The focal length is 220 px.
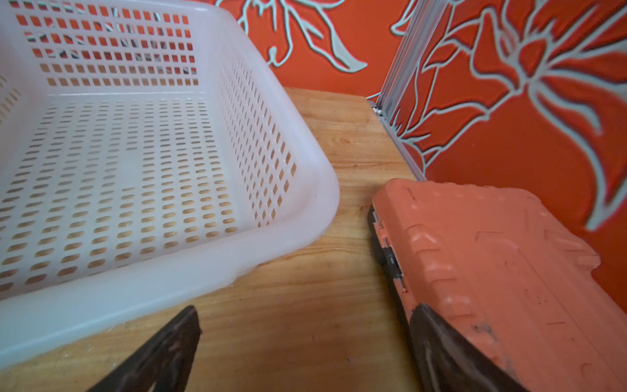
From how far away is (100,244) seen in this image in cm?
17.0

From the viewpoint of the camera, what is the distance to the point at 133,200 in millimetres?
200

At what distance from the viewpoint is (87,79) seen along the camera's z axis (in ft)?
0.93

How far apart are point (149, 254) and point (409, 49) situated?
0.53 meters

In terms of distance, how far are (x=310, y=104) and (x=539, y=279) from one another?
35.6 cm

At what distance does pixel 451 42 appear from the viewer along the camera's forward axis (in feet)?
1.18

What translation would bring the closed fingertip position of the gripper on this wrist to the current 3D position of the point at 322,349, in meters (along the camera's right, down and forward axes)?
(0.011, 0.056, 0.063)

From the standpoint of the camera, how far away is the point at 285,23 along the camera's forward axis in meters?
0.40

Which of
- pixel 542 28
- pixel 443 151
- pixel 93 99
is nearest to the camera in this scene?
pixel 542 28

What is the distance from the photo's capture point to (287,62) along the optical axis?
44.9 centimetres

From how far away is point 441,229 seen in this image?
0.597ft

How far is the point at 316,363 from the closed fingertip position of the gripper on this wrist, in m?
0.08

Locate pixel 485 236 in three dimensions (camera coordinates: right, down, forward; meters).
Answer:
(0.153, 0.036, 0.188)

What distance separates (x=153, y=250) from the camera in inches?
6.87

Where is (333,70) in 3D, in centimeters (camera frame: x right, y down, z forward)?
(5.7, -24.4, 47.4)

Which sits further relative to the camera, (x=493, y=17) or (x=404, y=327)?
(x=493, y=17)

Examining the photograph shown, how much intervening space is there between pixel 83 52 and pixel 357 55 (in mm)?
439

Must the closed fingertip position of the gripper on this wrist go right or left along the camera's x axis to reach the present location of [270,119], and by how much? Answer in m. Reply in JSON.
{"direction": "left", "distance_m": 0.030}

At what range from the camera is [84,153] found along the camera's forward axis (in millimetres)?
223

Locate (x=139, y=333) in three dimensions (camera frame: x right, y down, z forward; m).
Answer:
(-0.110, 0.087, 0.144)

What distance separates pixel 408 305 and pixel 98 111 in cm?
38.3

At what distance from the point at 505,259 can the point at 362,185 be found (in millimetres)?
150

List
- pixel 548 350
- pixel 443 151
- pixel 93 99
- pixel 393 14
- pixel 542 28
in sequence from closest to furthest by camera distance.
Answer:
1. pixel 548 350
2. pixel 542 28
3. pixel 93 99
4. pixel 443 151
5. pixel 393 14

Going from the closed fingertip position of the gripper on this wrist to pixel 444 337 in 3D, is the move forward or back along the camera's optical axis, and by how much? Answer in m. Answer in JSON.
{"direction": "back", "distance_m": 0.019}

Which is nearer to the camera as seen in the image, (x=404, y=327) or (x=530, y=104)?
(x=404, y=327)

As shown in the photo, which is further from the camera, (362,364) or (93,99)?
(93,99)

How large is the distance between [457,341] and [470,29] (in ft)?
1.39
